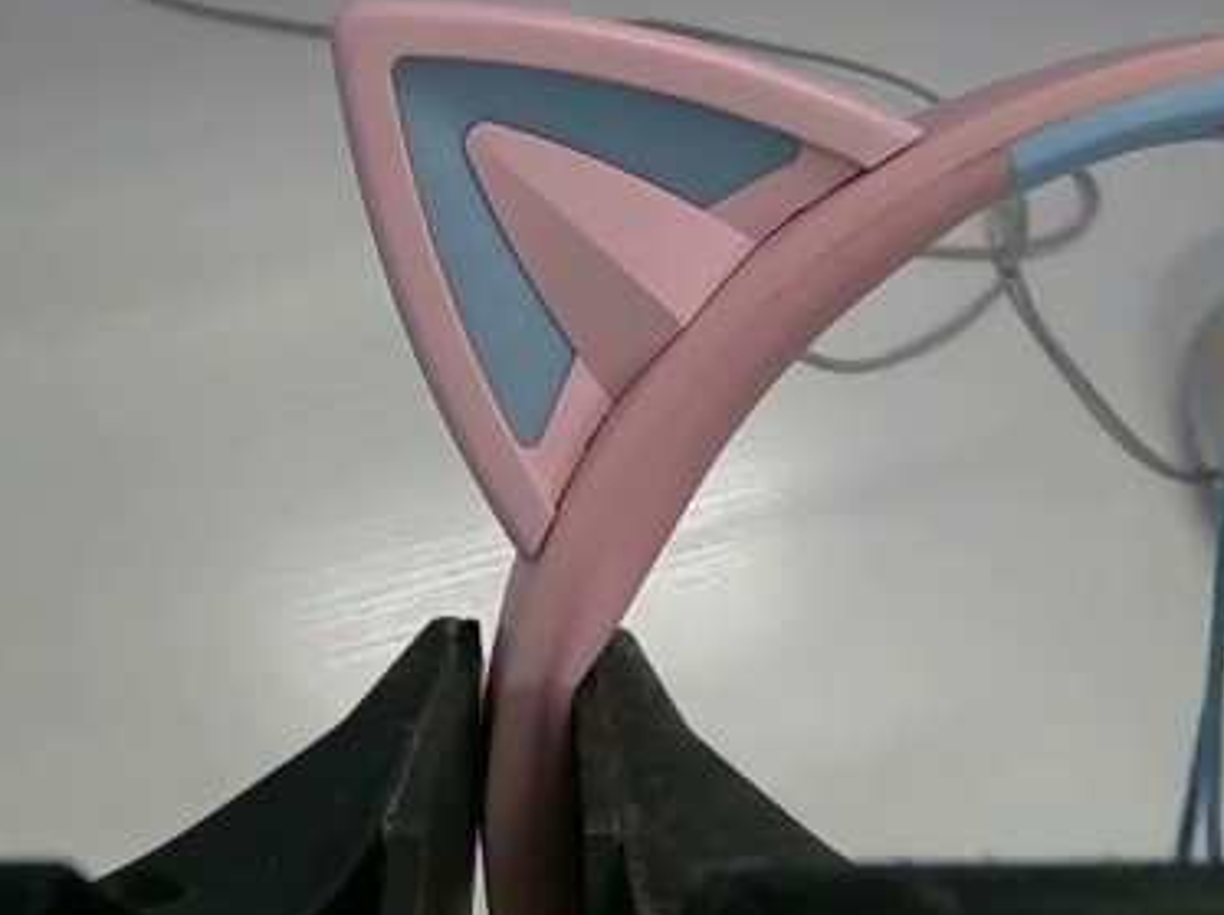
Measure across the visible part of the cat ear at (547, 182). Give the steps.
Actual size ≈ 3.8 cm
Opposite edges: (357, 7), (695, 318)
Size in pixels = √((695 − 357)² + (318 − 7)²) = 459 px
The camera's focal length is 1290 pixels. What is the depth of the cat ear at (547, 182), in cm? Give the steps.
Depth = focal length × actual size ÷ size in pixels = 1290 × 3.8 ÷ 459 = 10.7 cm
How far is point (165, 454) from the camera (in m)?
0.457
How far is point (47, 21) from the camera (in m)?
0.508
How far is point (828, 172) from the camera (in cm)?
10.9
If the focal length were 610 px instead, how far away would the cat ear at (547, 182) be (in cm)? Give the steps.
Depth = focal length × actual size ÷ size in pixels = 610 × 3.8 ÷ 459 = 5.1 cm
